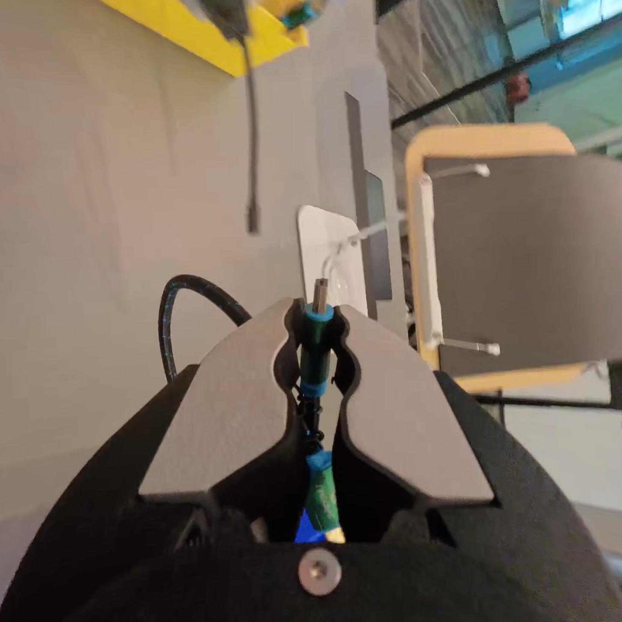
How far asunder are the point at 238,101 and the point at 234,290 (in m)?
0.238

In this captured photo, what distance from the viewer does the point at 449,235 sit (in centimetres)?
44.0

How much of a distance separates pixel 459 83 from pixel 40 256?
489.6 centimetres

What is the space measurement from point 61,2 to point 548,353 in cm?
61.8

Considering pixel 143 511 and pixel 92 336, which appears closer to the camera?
pixel 143 511

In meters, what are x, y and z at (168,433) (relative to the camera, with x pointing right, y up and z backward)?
(-0.030, -0.027, -0.073)

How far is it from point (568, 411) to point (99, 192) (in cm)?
489.4

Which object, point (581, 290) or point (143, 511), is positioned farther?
point (581, 290)

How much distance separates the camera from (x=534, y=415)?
159.48 inches

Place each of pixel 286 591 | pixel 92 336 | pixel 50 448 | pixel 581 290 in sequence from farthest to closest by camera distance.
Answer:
pixel 581 290, pixel 92 336, pixel 50 448, pixel 286 591

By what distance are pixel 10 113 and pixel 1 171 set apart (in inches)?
1.80

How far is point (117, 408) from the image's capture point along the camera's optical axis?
297 mm

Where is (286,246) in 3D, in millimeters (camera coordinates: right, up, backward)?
(-32, 87, -490)

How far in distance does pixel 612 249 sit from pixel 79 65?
661mm

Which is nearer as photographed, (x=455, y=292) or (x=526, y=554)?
(x=526, y=554)

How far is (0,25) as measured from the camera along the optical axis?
273mm

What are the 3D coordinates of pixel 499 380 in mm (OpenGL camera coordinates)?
(247, -92, -438)

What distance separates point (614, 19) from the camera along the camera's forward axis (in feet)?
4.471

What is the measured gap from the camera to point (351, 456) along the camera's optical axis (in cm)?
6.8

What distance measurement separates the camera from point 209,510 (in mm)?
59

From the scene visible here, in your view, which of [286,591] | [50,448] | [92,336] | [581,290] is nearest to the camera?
[286,591]

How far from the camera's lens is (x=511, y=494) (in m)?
0.061

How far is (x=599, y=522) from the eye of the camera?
403.5cm
